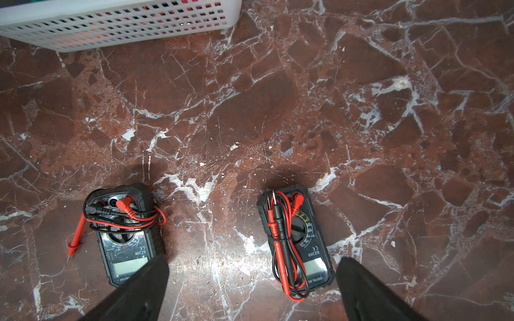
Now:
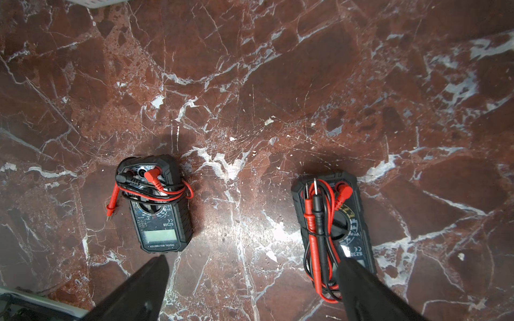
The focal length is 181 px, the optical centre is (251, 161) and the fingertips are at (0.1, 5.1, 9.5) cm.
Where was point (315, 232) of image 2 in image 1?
[278, 237]
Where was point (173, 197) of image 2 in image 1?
[145, 223]
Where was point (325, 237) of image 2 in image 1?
[286, 241]
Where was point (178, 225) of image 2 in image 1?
[151, 252]
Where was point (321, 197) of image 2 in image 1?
[279, 206]
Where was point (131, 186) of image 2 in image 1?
[101, 216]
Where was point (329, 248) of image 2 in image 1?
[291, 250]
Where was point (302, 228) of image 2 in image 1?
[269, 236]
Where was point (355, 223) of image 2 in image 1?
[310, 226]
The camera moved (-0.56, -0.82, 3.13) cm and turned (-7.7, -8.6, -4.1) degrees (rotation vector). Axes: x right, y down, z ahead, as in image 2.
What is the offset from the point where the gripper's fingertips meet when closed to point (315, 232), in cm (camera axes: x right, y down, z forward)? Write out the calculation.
Same point in image 1: (278, 237)
Lens distortion: small
Corrected for the turn = (278, 237) rotated by (7.7, 8.6, 4.1) degrees = (300, 214)
Shift in y = 214 - 232 = -18 px
Pixels from centre = 214 - 161 = 53 px
Depth = (focal length · move down - pixels from centre · move ahead) / shift = (181 · (-0.82) - 53 · 3.13) / (-18) = (-148.42 - 165.89) / (-18) = -314.31 / (-18) = 17.5 cm
Right of the camera ≈ 6.2 cm
Down from the camera ≈ 6.4 cm
Offset = (right, down, depth) - fingertips = (6.2, 6.4, 17.5) - (0.1, 5.1, 9.5) = (6.1, 1.3, 8.0) cm
Would closing now pinch that exact spot? no
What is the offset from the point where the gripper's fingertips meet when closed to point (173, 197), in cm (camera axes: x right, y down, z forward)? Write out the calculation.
Same point in image 1: (145, 223)
Lens distortion: small
Corrected for the turn = (145, 223) rotated by (7.7, 8.6, 4.1) degrees = (179, 188)
Shift in y = 188 - 197 = -9 px, too small to triangulate
Depth by eye ≈ 21.6 cm
Right of the camera ≈ -9.3 cm
Down from the camera ≈ 4.0 cm
Offset = (right, down, depth) - fingertips = (-9.3, 4.0, 21.6) - (0.1, 5.1, 9.5) = (-9.4, -1.1, 12.1) cm
Would closing now pinch that exact spot? no
